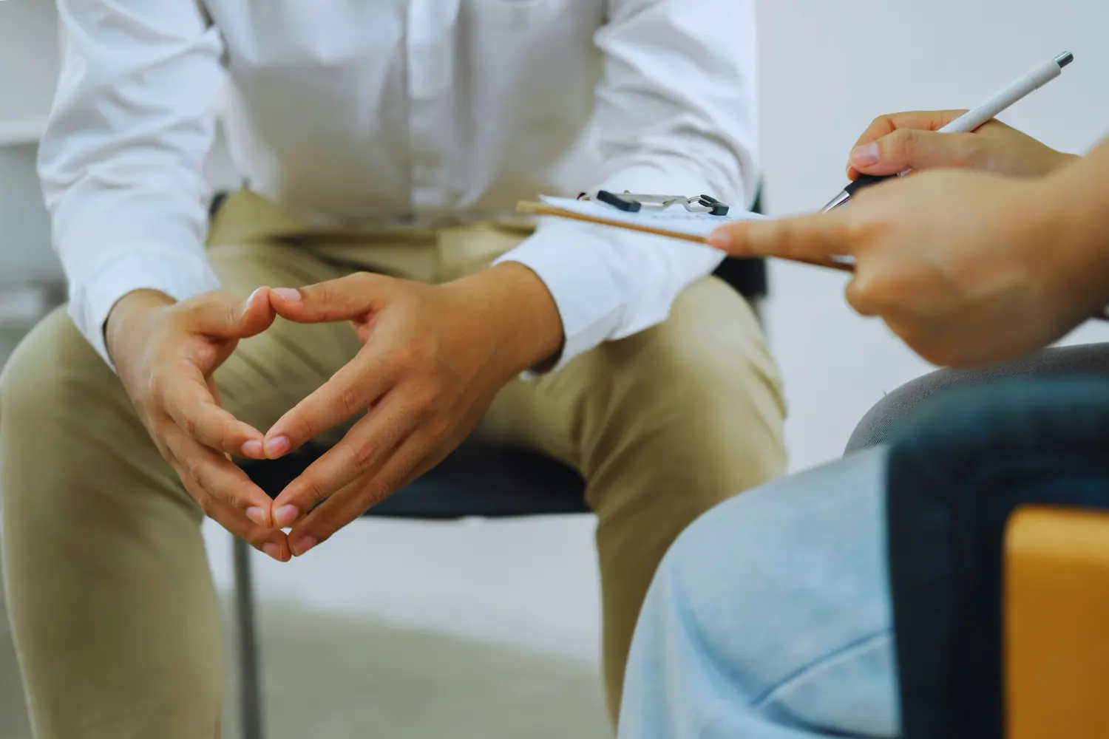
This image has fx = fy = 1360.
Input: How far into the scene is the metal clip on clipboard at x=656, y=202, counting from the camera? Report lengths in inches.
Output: About 33.5 in
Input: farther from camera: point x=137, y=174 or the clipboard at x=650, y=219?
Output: Point x=137, y=174
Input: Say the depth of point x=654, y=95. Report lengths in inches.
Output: About 45.8 in
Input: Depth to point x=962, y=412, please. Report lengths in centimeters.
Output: About 50.6 cm
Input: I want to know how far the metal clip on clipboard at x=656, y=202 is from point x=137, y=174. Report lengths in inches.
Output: About 20.7 in
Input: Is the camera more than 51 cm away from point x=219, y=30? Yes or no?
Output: Yes
